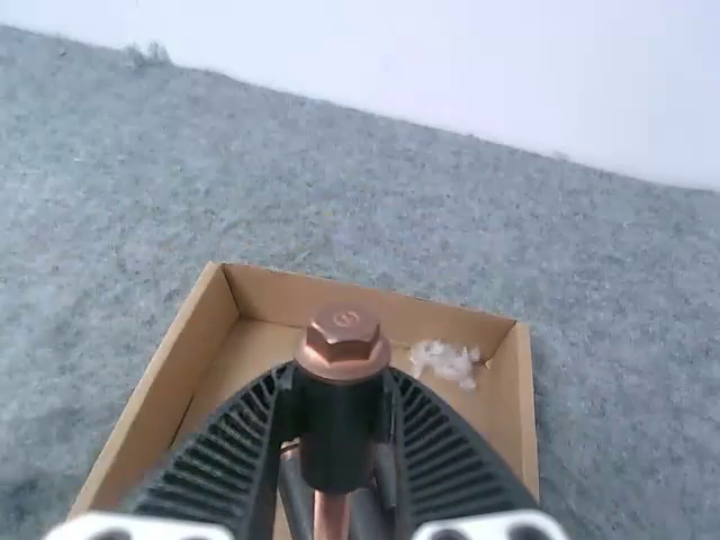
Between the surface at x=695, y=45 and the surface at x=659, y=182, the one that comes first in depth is the surface at x=695, y=45.
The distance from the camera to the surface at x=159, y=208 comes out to thirteen inches.
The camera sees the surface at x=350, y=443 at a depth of five inches.
